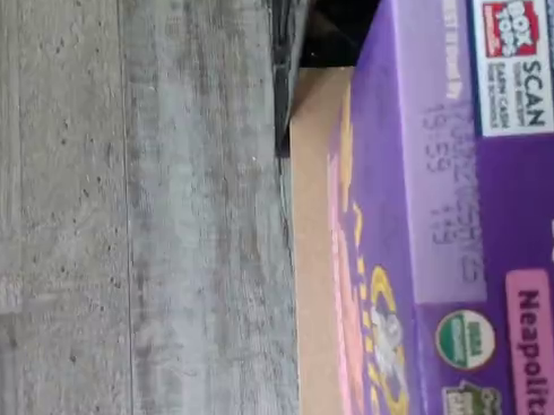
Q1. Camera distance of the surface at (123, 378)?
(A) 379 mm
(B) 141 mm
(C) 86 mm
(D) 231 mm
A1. A

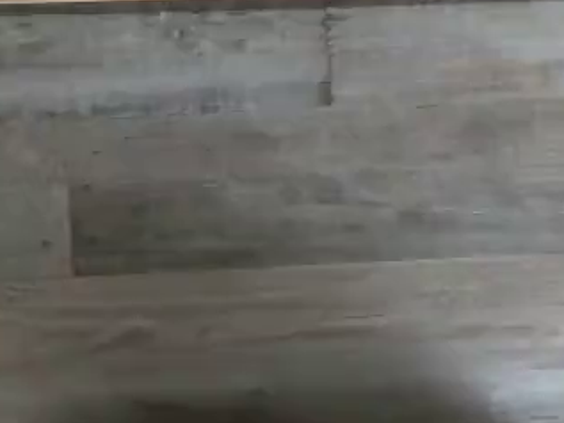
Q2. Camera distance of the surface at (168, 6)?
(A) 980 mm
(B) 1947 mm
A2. A

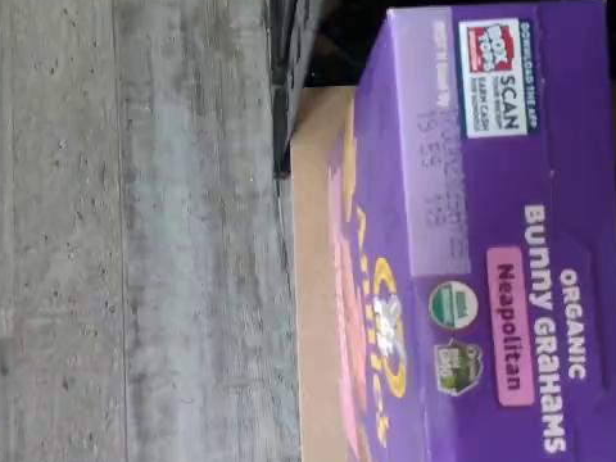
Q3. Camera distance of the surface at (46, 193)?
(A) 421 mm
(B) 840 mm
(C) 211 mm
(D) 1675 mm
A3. A

